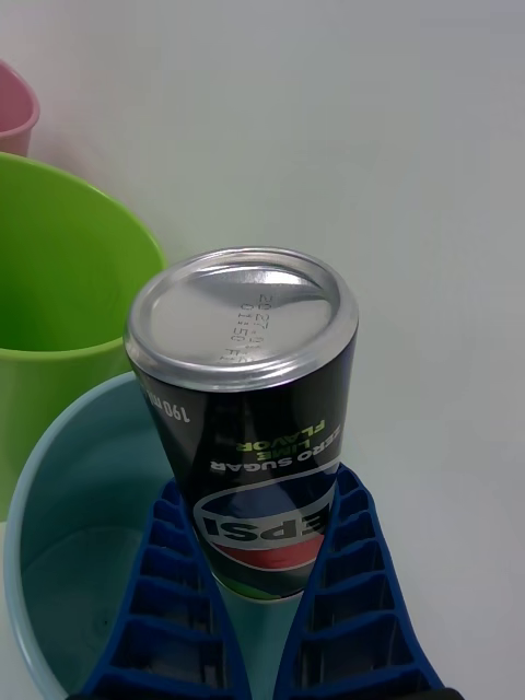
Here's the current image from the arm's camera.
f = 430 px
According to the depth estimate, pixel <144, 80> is 13.3 inches from the camera.
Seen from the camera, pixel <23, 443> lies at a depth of 9.5 inches.
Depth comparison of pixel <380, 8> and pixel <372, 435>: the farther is pixel <372, 435>.
